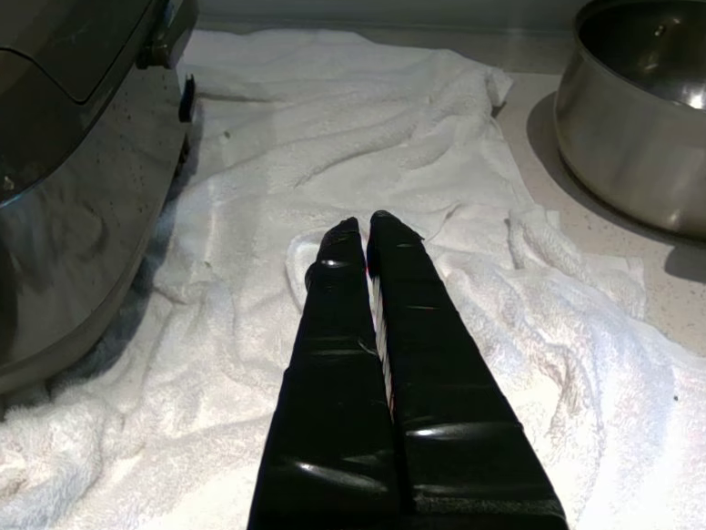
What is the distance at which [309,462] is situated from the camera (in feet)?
0.233

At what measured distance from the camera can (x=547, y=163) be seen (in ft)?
1.672

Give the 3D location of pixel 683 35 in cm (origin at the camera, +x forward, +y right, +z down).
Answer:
(53.6, 29.5, -20.6)

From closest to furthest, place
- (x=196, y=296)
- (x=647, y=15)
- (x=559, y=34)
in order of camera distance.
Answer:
(x=196, y=296) → (x=647, y=15) → (x=559, y=34)

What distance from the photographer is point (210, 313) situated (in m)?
0.368

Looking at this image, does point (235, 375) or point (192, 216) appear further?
point (192, 216)

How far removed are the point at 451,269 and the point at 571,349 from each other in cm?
9.2

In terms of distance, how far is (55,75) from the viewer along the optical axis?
0.794 feet

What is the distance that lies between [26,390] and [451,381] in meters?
0.308

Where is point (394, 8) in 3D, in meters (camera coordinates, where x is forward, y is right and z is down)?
(0.655, 0.045, -0.284)

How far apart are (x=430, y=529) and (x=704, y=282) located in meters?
0.438

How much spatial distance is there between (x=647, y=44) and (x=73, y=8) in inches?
19.01

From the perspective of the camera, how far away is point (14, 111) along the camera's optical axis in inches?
8.75

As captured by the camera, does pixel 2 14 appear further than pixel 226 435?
No

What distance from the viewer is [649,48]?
53.7cm

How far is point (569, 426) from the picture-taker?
0.300m

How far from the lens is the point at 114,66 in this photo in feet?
0.948

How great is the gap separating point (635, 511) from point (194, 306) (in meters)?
0.273

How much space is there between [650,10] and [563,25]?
0.430ft

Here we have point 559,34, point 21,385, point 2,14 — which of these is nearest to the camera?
point 2,14

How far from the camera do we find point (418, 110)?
0.544 metres

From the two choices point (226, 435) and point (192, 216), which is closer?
point (226, 435)

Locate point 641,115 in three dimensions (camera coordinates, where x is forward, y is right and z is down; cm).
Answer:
(40.9, 19.7, -10.2)
